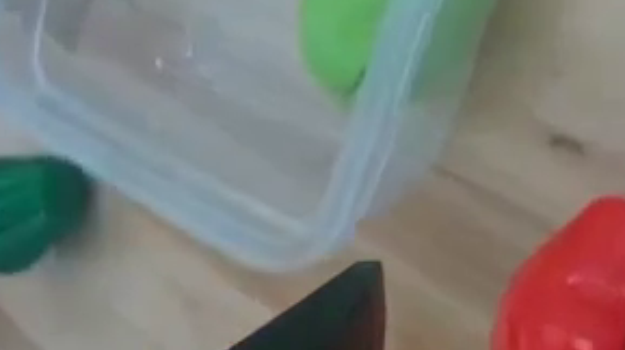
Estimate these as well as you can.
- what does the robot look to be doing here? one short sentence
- It looks to be moving colorful objects into or out of a clear plastic container.
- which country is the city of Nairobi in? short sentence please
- Nairobi is in Kenya.
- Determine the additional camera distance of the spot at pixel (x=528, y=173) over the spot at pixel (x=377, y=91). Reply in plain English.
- 1.9 inches farther.
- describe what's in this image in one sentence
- A blurry close-up of a clear plastic container on a light wooden surface, with a light green object seen at the container, a dark green object on the left, a shiny red object on the right and a dark pointed gripper tip at the bottom.
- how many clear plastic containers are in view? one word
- One
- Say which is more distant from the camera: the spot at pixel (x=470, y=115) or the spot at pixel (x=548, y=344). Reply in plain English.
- The more distant is the spot at pixel (x=470, y=115).
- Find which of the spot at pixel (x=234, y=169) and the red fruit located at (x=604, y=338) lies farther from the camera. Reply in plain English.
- The spot at pixel (x=234, y=169) is further.
